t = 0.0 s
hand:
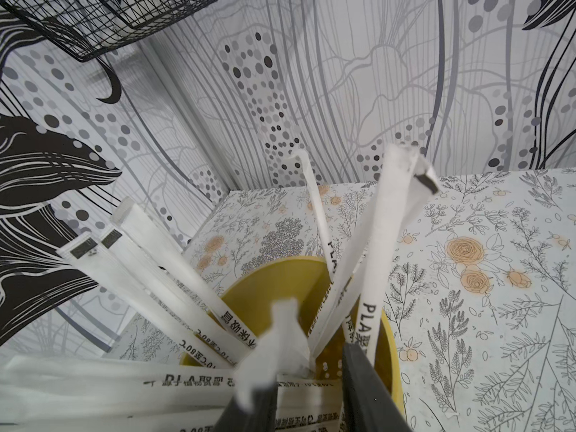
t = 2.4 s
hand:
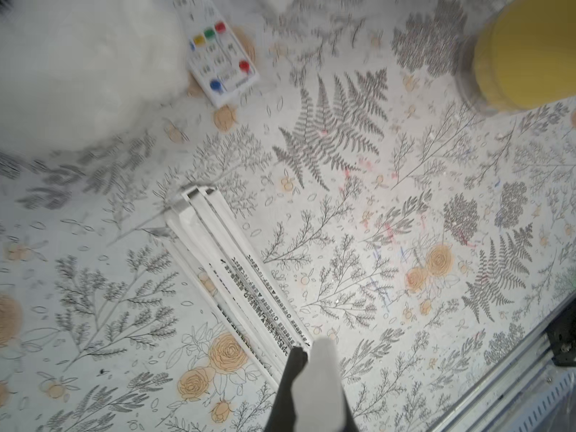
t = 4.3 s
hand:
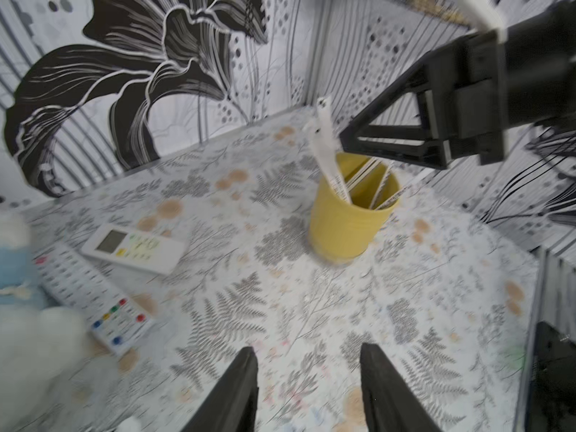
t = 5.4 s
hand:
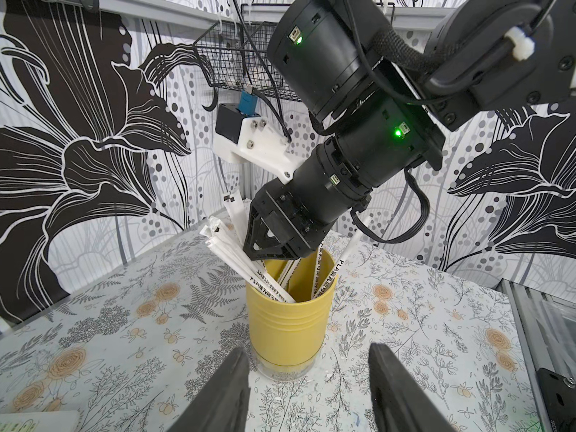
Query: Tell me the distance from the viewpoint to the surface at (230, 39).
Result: About 0.588 m
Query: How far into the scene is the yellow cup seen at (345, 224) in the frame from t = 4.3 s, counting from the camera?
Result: About 0.322 m
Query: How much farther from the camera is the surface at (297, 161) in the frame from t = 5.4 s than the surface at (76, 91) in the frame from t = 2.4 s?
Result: 0.090 m
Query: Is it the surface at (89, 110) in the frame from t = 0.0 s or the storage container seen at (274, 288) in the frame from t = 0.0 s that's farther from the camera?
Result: The surface at (89, 110) in the frame from t = 0.0 s
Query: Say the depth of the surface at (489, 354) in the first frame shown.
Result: About 0.207 m
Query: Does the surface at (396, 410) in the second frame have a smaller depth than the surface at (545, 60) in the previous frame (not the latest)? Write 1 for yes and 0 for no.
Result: 0
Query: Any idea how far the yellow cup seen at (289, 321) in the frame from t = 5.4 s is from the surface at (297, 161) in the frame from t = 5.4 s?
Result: About 0.159 m
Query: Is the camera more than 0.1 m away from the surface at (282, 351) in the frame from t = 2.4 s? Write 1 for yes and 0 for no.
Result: 1
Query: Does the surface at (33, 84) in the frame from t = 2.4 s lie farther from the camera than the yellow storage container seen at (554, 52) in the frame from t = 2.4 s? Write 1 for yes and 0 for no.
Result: 0
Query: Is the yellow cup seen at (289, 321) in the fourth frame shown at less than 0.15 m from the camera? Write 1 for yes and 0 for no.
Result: 0
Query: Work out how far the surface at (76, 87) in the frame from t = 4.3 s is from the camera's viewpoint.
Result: About 0.393 m
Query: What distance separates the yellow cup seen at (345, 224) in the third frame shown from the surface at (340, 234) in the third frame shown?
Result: About 0.023 m
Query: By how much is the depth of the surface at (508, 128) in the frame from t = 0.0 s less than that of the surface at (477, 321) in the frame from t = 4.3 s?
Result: 0.054 m
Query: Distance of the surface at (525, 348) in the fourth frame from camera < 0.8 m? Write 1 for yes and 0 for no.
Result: 1
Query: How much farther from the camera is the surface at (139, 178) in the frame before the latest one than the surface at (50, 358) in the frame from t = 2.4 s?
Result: 0.269 m
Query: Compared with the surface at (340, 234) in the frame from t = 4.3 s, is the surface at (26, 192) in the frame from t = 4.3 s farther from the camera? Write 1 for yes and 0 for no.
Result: 1
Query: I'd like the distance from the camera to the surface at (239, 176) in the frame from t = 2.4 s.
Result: About 0.237 m
